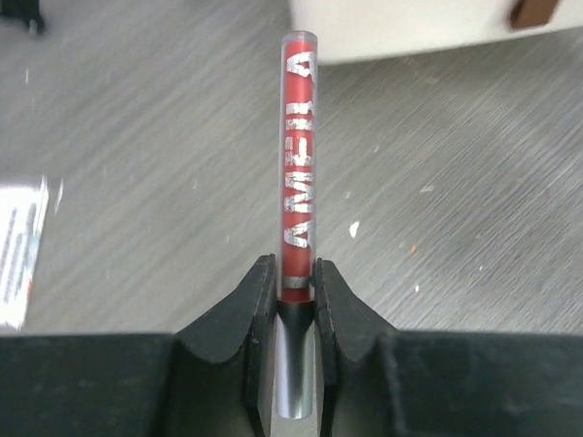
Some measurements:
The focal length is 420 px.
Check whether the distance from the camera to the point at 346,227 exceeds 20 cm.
yes
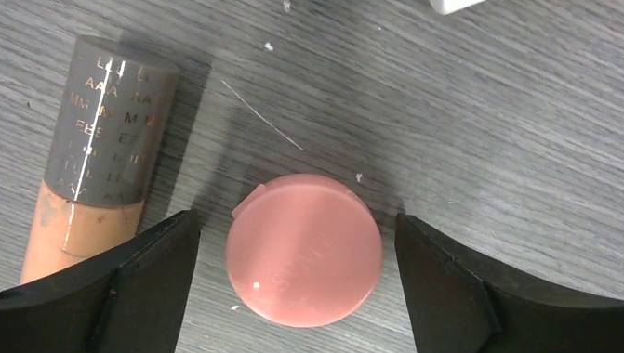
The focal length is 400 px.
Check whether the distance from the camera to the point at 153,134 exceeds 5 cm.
yes
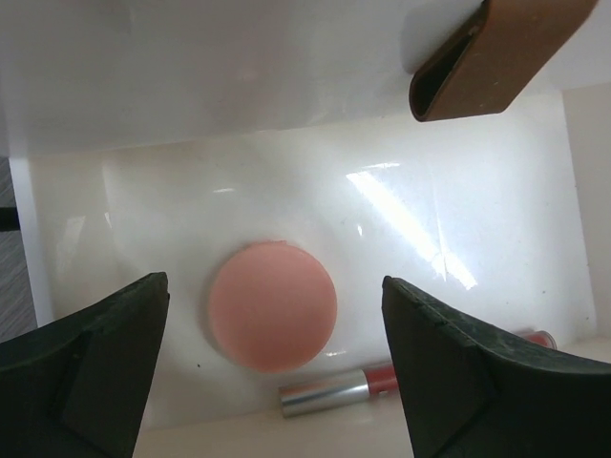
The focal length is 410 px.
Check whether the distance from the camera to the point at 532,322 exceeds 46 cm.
no
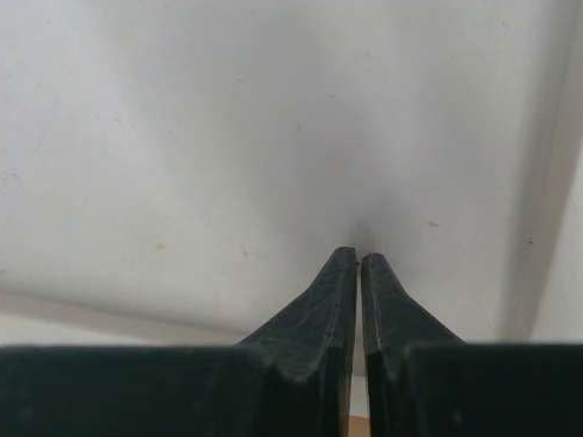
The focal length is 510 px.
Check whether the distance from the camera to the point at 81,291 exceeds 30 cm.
no
